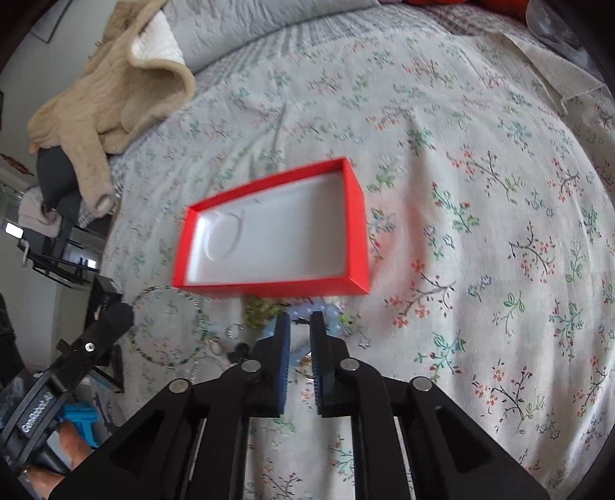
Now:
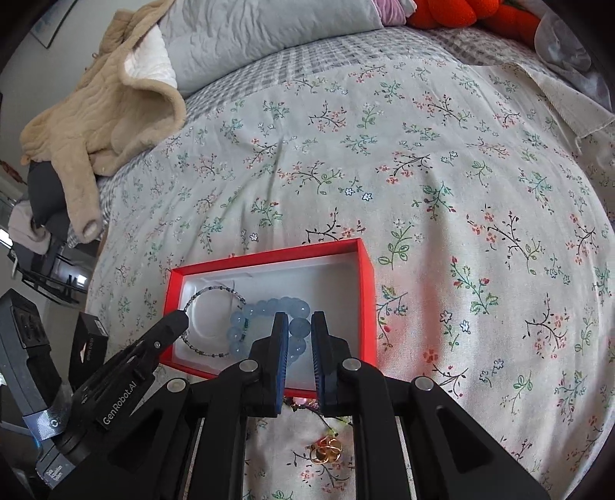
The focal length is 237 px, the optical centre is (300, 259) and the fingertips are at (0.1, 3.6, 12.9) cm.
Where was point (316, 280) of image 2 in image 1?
[311, 197]
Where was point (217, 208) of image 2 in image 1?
[228, 162]
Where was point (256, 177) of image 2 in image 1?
[263, 134]
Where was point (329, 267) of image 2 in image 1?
[322, 185]
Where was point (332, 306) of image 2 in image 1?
[326, 218]
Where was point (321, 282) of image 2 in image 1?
[316, 197]
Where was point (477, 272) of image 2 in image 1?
[457, 197]
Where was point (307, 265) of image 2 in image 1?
[304, 185]
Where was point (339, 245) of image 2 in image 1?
[328, 164]
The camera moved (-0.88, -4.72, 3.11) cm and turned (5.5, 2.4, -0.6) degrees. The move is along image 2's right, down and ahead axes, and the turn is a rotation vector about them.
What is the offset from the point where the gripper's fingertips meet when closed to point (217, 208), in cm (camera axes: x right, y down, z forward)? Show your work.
In image 1: (228, 162)
Lens distortion: too large to triangulate
Estimated depth ≈ 30.1 cm
Right of the camera ≈ -11.3 cm
Down from the camera ≈ -6.9 cm
Offset = (right, down, depth) − fingertips = (-11.3, -6.9, 30.1) − (0.1, 3.6, 12.9) = (-11.4, -10.5, 17.2) cm
Would closing now pinch that exact spot? no
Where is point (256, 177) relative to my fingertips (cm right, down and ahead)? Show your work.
In image 1: (263, 134)
Lens distortion: too large to triangulate
Estimated depth ≈ 30.2 cm
Right of the camera ≈ -6.0 cm
Down from the camera ≈ -11.1 cm
Offset = (right, down, depth) − fingertips = (-6.0, -11.1, 30.2) − (0.1, 3.6, 12.9) = (-6.1, -14.7, 17.3) cm
Would closing now pinch that exact spot? no
